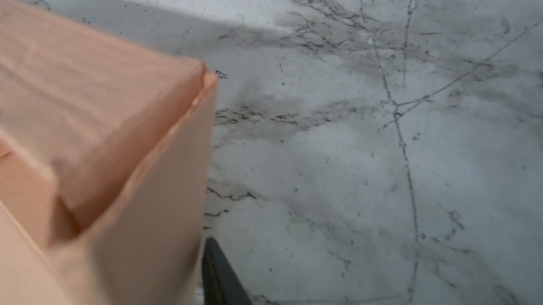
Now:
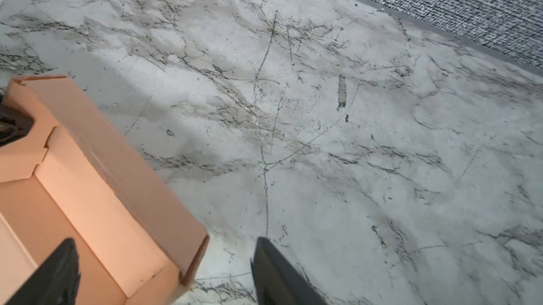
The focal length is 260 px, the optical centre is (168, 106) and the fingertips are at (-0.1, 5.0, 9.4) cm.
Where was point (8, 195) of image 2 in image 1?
[2, 175]
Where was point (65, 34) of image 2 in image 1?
out of view
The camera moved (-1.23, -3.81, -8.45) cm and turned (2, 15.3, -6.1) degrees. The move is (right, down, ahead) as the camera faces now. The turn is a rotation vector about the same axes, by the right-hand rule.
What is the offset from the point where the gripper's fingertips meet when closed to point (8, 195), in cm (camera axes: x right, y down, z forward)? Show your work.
Same point in image 1: (2, 175)
Lens distortion: small
With the camera's turn undone = (2, 175) rotated by (-2, -15.3, 6.1) degrees = (-132, 177)
Shift in x = -132 - 8 = -140 px
Pixels from centre = -132 - 168 = -300 px
Depth = (focal length · move right - pixels from centre · move ahead) / shift = (260 · (-1.23) - (-300) · (-8.45)) / (-140) = (-319.8 - 2535) / (-140) = -2854.8 / (-140) = 20.4 cm
Right of the camera ≈ -12.6 cm
Down from the camera ≈ 6.6 cm
From the fingertips = (right, down, depth) - fingertips = (-12.6, 6.6, 20.4) - (-0.1, 5.0, 9.4) = (-12.5, 1.6, 11.0) cm
Between the fingers? no
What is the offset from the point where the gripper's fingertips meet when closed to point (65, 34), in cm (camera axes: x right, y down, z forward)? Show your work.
Same point in image 1: out of view, so can't triangulate
Estimated depth ≈ 30.0 cm
Right of the camera ≈ -11.9 cm
Down from the camera ≈ -7.7 cm
From the fingertips = (right, down, depth) - fingertips = (-11.9, -7.7, 30.0) - (-0.1, 5.0, 9.4) = (-11.8, -12.7, 20.6) cm
Between the fingers? no
